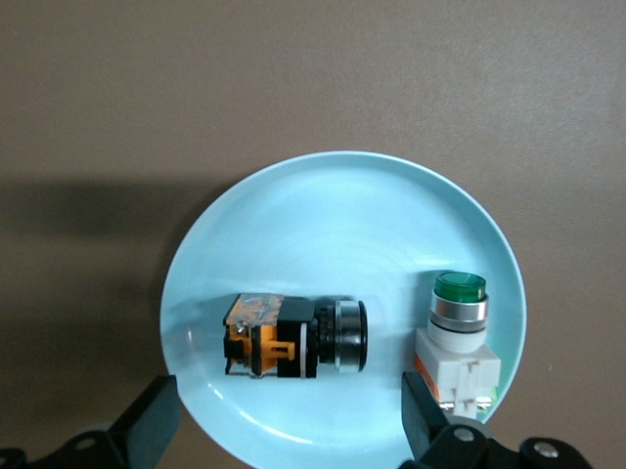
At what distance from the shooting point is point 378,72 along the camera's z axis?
18.0cm

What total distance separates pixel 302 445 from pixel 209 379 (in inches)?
2.64

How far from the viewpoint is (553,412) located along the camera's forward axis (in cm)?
22.3

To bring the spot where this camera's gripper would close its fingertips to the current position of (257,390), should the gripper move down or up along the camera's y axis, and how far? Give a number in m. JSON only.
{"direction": "down", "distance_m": 0.023}

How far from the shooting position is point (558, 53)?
0.587ft

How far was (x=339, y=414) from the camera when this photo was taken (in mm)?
218

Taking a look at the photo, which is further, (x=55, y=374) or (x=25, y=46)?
(x=55, y=374)

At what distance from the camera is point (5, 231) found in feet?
0.642

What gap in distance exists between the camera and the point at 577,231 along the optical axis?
0.198m

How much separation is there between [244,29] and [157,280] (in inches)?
5.26

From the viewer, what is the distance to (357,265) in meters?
0.199

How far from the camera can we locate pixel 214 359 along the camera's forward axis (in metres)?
0.207

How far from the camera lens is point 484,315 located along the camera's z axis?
178 mm

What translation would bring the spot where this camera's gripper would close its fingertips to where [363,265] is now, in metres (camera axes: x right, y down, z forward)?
(0.035, -0.048, 0.035)

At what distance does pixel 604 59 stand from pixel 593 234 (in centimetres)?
8.6

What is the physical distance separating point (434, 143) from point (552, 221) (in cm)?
7.6

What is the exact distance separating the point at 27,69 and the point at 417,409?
225mm

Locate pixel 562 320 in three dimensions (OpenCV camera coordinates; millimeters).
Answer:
(138, 46, 210)

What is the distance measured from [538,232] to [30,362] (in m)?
0.289

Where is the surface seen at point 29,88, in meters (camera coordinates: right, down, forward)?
(-0.137, -0.072, 0.180)

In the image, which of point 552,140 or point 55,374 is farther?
point 55,374

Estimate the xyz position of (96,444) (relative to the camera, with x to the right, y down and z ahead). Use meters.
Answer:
(-0.060, 0.056, 0.103)

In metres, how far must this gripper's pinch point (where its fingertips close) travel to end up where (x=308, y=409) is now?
0.064

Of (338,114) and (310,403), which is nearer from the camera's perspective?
(338,114)

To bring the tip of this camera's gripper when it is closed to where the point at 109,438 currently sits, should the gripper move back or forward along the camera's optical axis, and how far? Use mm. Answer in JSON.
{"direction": "back", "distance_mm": 58}
